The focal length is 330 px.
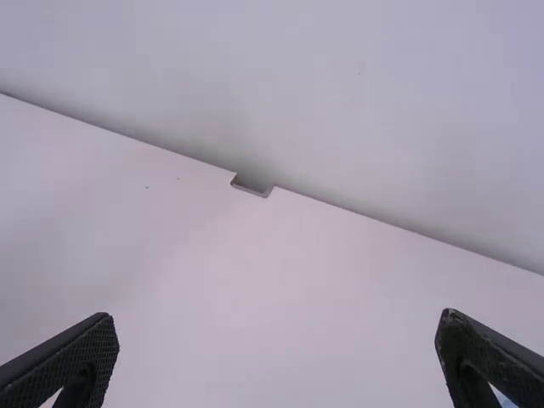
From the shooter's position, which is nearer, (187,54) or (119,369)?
(119,369)

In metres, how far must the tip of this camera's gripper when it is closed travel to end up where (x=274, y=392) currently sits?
0.280

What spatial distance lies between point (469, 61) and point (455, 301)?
278mm

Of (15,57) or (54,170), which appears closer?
(54,170)

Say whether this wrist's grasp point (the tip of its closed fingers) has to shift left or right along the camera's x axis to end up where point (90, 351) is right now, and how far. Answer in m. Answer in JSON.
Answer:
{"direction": "left", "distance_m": 0.046}

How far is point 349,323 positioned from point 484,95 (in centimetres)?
28.9

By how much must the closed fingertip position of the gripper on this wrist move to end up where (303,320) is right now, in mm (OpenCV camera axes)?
(35, 95, 289)

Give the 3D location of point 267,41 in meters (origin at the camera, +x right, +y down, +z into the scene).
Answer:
(-0.007, -0.203, 0.404)

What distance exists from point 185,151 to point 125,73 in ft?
0.506

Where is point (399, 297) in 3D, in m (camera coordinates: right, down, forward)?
(0.158, 0.111, 0.413)

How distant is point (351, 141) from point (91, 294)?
0.377 metres

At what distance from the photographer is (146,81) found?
0.521m

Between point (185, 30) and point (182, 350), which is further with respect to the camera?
point (185, 30)

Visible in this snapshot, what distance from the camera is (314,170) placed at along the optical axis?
0.507 meters

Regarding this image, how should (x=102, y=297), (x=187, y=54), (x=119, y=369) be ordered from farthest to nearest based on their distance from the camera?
(x=187, y=54)
(x=102, y=297)
(x=119, y=369)

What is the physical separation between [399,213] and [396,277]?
0.360 feet

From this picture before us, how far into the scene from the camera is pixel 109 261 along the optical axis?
0.419 m

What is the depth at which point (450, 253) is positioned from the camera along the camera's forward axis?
46.4cm

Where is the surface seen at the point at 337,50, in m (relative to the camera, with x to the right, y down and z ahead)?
(0.074, -0.180, 0.379)

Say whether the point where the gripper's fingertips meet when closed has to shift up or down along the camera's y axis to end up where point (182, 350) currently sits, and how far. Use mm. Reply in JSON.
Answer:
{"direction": "down", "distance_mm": 117}

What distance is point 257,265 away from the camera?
1.410ft

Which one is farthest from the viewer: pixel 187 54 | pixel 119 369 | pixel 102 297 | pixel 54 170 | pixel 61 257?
pixel 54 170

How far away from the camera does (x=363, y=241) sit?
1.535ft

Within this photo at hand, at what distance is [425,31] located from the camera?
1.098ft

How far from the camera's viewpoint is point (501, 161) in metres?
0.388

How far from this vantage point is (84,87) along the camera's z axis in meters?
0.586

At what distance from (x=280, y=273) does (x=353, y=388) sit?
15.2 cm
